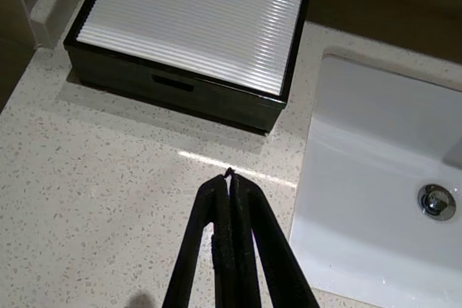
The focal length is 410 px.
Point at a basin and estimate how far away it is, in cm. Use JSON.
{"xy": [451, 185], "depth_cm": 60.1}
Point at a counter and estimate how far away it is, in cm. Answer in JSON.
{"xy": [94, 218], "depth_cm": 38.2}
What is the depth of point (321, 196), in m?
0.567
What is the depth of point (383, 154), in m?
0.599
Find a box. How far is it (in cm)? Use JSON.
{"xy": [188, 39], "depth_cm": 38.6}
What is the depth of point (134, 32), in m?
0.383
